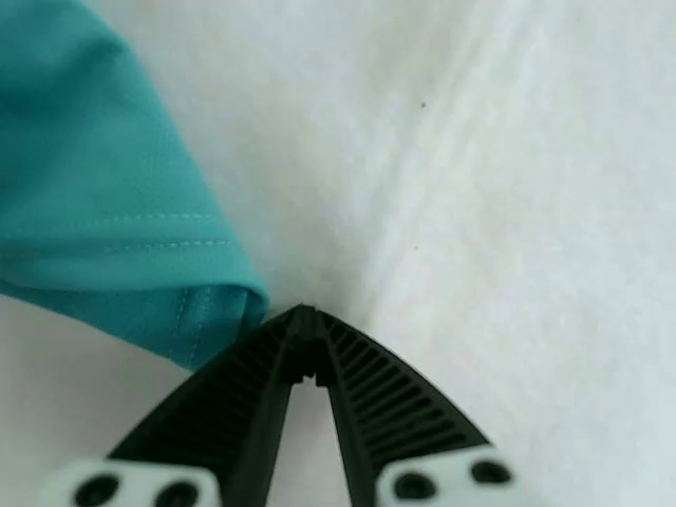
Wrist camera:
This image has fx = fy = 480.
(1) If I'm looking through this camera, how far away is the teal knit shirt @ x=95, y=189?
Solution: It's 11 centimetres away.
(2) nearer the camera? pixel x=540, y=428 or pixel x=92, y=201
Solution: Pixel x=92, y=201 is nearer.
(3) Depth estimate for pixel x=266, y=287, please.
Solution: Approximately 13 centimetres.
